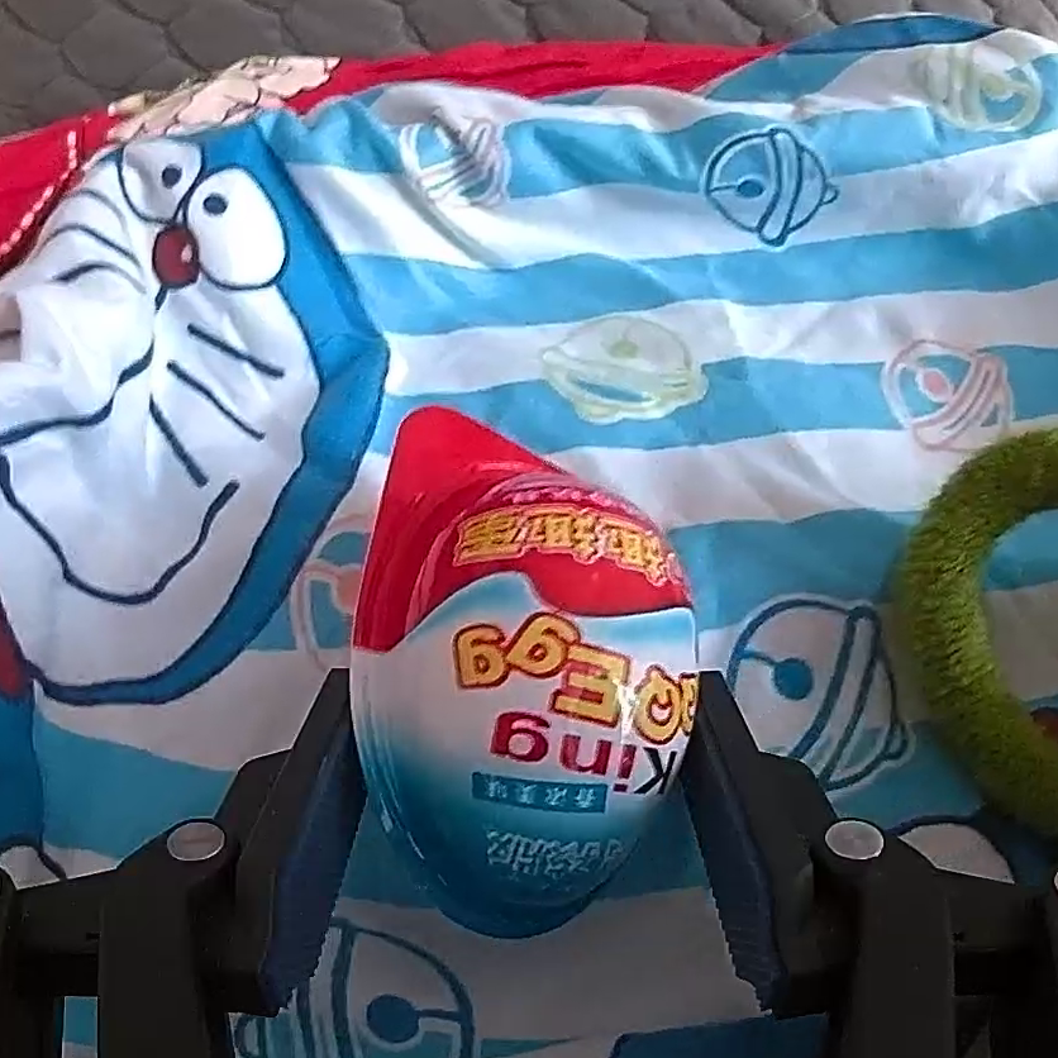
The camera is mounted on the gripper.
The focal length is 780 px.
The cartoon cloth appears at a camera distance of 19.0 centimetres.
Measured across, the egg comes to 4.5 centimetres.
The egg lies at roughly 9.1 centimetres from the camera.
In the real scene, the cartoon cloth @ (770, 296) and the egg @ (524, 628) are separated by 13.4 centimetres, point to point.
